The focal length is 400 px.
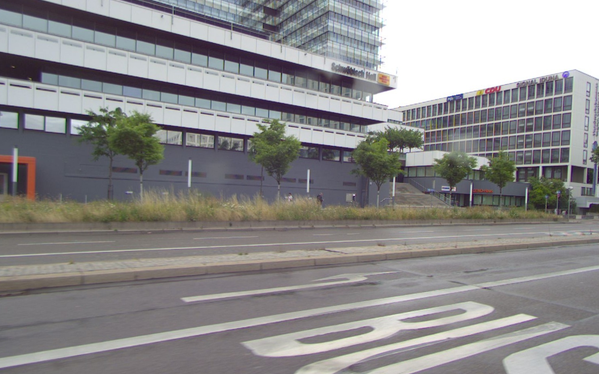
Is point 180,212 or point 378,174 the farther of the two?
point 378,174

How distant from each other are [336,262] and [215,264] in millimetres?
3105

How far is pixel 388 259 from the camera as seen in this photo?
10.1 meters

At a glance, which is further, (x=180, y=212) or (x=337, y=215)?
(x=337, y=215)

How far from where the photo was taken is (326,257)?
934 cm

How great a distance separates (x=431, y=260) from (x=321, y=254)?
9.81ft

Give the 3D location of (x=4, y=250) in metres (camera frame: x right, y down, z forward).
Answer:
(-7.72, 1.59, 9.91)

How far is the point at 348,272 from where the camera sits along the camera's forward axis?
818 centimetres

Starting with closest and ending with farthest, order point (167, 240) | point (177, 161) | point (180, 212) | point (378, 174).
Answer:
point (167, 240) < point (180, 212) < point (378, 174) < point (177, 161)

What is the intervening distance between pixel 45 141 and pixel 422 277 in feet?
118

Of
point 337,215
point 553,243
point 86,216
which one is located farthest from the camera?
point 337,215

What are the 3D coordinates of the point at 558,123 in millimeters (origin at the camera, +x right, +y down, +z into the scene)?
(51708, -12162, 83716)

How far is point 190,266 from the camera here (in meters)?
7.49

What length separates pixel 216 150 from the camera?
43062 mm

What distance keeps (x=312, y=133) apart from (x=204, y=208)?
2986cm

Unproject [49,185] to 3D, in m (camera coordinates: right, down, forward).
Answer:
(-22.07, -0.15, 33.83)

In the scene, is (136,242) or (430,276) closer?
(430,276)

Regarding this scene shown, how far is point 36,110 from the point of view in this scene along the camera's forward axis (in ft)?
110

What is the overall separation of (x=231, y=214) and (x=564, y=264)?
49.2ft

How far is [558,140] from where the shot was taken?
83.2 meters

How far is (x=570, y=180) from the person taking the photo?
83140 millimetres

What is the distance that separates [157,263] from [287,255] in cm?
299

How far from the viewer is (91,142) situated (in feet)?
118
